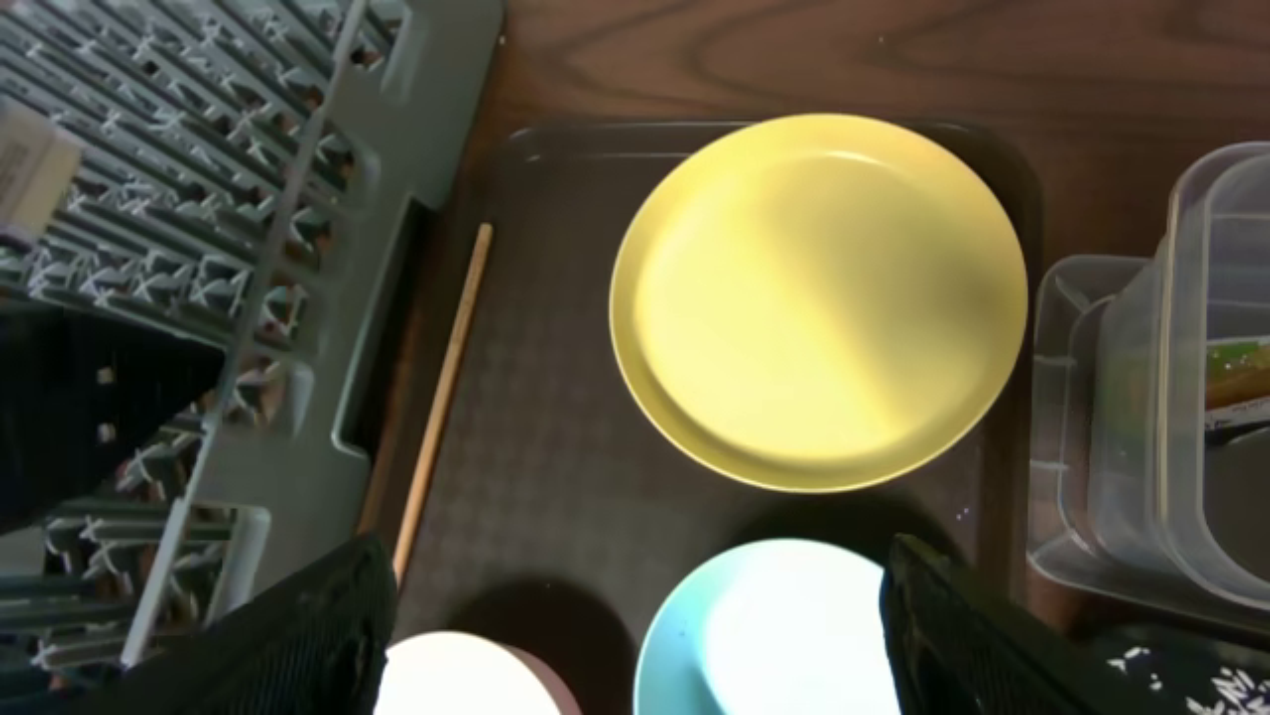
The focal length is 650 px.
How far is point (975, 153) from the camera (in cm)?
31.3
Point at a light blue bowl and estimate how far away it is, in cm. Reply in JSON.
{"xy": [782, 636], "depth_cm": 27.2}
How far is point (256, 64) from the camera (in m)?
0.428
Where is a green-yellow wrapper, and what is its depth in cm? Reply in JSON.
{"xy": [1239, 374], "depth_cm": 23.8}
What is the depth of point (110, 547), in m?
0.365
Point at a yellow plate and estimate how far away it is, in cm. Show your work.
Location: (818, 298)
Edge pixels: (610, 302), (1026, 302)
Apparent size = 1026 − 610 = 416 px
Real size ≈ 18.6 cm
Distance from the camera = focal length × real size ÷ apparent size = 650 × 18.6 ÷ 416 = 29.1 cm
